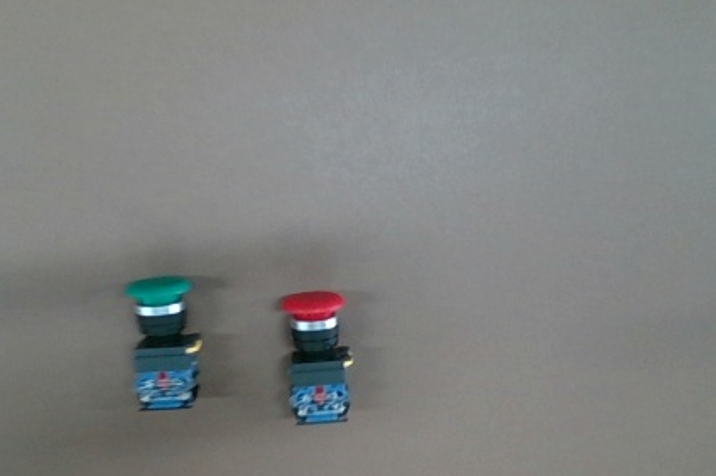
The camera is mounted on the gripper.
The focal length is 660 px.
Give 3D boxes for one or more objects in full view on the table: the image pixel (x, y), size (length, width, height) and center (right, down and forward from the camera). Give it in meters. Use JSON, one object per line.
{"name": "green push button switch", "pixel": [152, 291], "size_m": [0.036, 0.014, 0.027], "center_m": [-0.120, 0.032, 0.394]}

